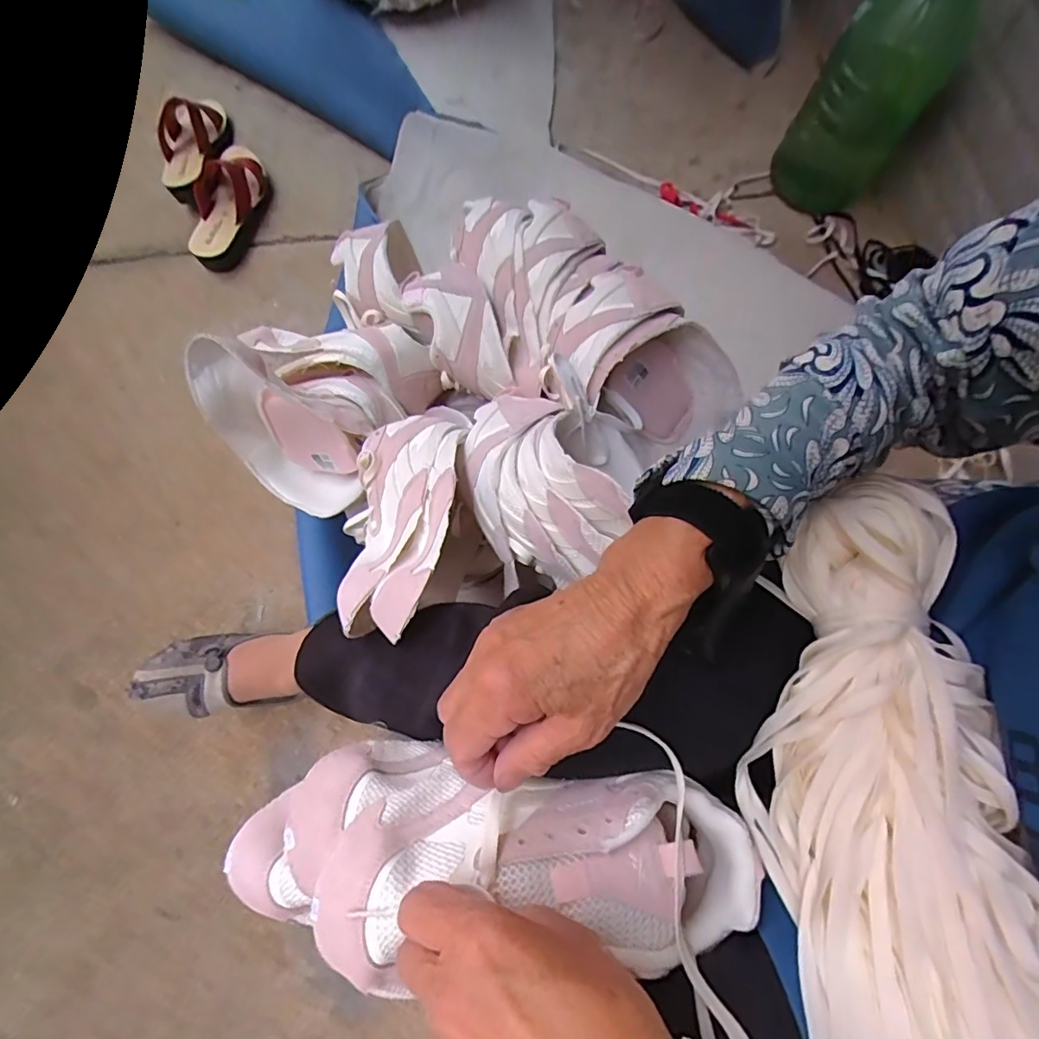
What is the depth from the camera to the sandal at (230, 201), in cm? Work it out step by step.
Edge pixels: (252, 152), (199, 262)
Physical size parallel to the image plane ≈ 19.7 cm
Apparent size = √((252 − 199)² + (262 − 152)²) = 122 px
Focal length ≈ 530 px
Depth = focal length × physical size ÷ apparent size = 530 × 19.7 ÷ 122 = 85.6 cm
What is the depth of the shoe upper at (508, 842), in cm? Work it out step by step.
Edge pixels: (223, 869), (762, 869)
Physical size parallel to the image plane ≈ 30.6 cm
Apparent size = 762 − 223 = 539 px
Depth = focal length × physical size ÷ apparent size = 530 × 30.6 ÷ 539 = 30.1 cm
